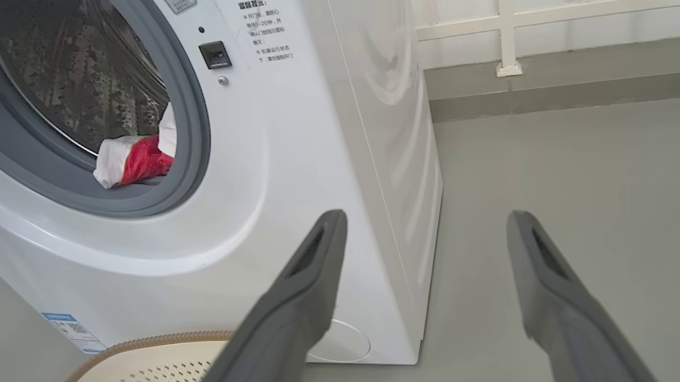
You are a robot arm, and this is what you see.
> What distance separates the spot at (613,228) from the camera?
0.636 m
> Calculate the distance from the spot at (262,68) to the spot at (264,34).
0.029 m
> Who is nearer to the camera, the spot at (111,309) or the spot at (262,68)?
The spot at (262,68)
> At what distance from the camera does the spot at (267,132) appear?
0.373 m
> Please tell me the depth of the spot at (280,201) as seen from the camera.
0.421 m
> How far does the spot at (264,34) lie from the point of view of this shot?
0.313 m
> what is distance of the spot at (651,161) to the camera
0.731 m
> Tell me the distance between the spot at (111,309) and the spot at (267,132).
0.439 m
